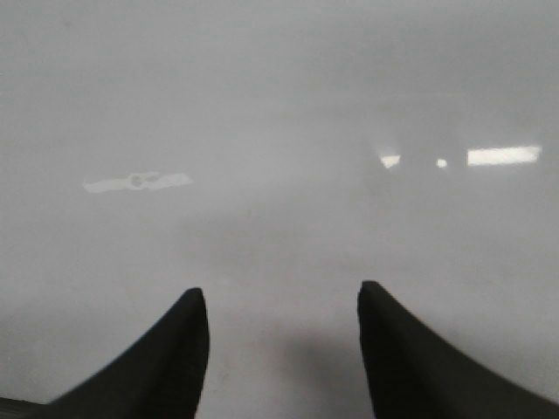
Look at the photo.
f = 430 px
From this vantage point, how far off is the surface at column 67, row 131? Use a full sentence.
The surface at column 67, row 131 lies at roughly 8.6 inches from the camera.
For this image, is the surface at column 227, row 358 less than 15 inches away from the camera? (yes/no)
Yes.
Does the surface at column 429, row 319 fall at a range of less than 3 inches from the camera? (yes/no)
No.
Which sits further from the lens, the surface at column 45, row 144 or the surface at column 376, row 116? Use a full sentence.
When the surface at column 376, row 116 and the surface at column 45, row 144 are compared by camera distance, the farther is the surface at column 45, row 144.
